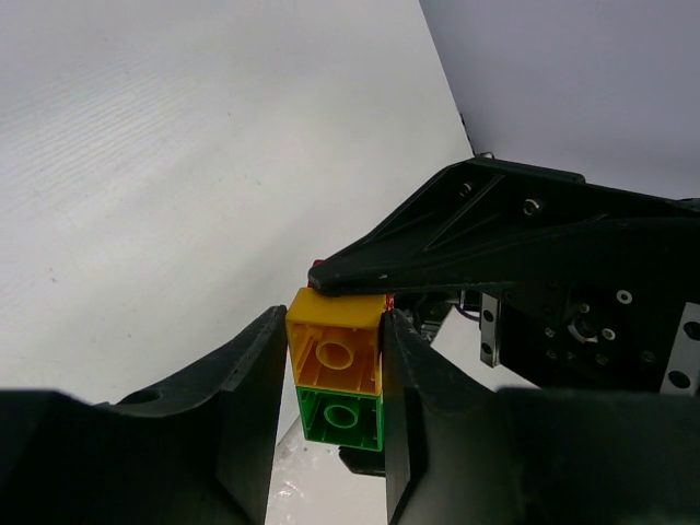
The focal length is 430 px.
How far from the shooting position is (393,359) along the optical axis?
10.4 cm

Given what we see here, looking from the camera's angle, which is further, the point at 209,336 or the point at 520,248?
the point at 209,336

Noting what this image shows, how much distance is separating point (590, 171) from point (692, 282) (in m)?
0.675

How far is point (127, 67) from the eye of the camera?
0.330 m

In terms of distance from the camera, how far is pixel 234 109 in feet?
1.309

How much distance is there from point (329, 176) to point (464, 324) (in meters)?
0.368

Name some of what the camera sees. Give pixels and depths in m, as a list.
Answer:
- yellow brick (338,349): 0.150 m
- green brick (341,417): 0.164 m

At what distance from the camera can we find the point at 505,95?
2.243 feet

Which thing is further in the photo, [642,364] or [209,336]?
[209,336]

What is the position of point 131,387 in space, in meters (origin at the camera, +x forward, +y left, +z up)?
(0.336, 0.169, -0.094)

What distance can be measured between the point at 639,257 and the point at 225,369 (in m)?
0.111

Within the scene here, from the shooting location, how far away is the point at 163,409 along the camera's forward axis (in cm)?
6.3

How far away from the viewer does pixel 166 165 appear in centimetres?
35.4

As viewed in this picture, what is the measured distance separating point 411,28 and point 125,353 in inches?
21.73

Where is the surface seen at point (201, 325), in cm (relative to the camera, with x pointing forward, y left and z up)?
(37.8, 12.7, -5.0)

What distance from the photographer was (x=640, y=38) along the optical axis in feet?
1.785

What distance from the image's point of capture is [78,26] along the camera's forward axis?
0.305 meters

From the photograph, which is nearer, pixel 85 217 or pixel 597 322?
pixel 597 322
